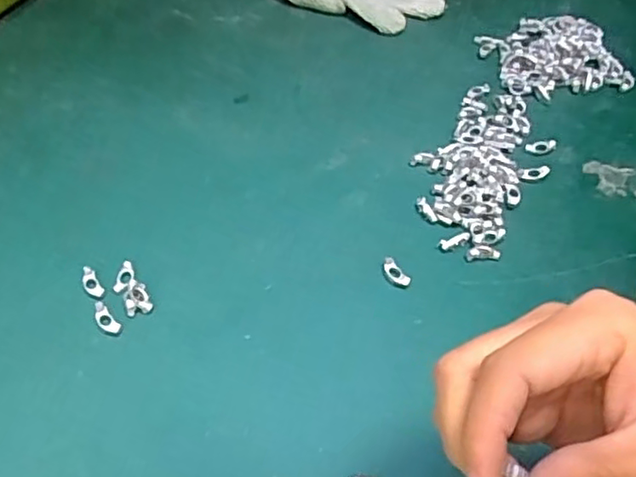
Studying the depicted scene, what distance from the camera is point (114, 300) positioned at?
0.36m

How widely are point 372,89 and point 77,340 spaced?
29.8 cm

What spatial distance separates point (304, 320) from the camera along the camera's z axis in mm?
357

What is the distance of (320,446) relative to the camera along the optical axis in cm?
30.5

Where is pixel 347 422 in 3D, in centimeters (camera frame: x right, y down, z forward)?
(1.5, 9.3, 31.3)

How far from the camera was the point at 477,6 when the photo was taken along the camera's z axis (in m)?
0.59

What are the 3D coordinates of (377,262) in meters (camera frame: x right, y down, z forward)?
(0.036, 0.015, 0.382)

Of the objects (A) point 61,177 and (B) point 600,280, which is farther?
(A) point 61,177

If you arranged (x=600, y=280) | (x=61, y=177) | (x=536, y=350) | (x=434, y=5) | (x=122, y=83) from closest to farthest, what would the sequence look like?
(x=536, y=350), (x=600, y=280), (x=61, y=177), (x=122, y=83), (x=434, y=5)

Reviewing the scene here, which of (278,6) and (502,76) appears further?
(278,6)

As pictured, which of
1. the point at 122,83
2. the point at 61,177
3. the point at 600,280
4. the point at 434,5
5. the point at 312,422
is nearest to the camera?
the point at 312,422

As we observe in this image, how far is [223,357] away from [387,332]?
93 mm

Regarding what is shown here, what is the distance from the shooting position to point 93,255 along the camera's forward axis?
382 mm

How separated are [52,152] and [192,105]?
0.11 meters

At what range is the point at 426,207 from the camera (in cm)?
40.7

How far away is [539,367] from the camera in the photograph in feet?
0.61

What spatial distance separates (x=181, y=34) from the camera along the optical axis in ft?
1.85

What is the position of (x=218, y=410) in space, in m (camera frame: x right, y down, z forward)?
(-0.051, 0.088, 0.319)

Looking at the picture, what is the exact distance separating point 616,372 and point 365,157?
0.28 m

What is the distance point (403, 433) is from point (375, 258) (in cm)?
11.4

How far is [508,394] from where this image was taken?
0.18m

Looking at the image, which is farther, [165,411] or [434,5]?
[434,5]

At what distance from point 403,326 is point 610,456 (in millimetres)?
178
